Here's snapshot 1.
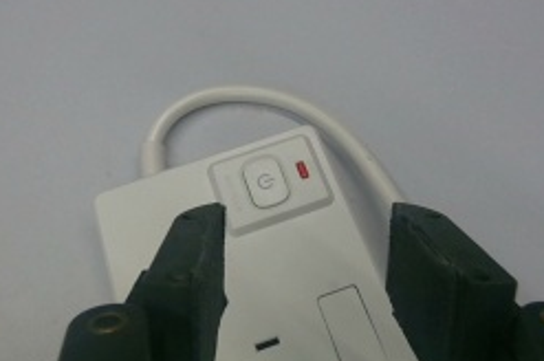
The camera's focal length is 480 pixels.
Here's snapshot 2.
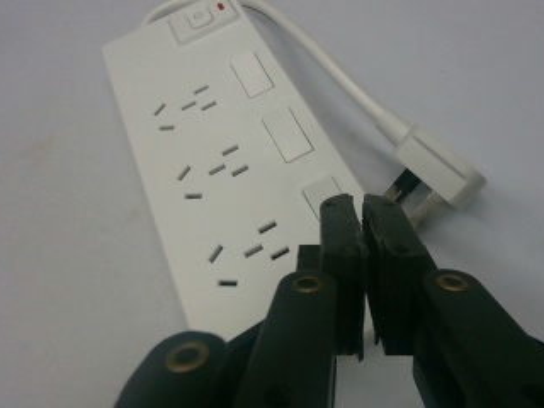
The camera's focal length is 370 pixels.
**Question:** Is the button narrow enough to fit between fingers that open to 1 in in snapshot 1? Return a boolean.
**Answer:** true

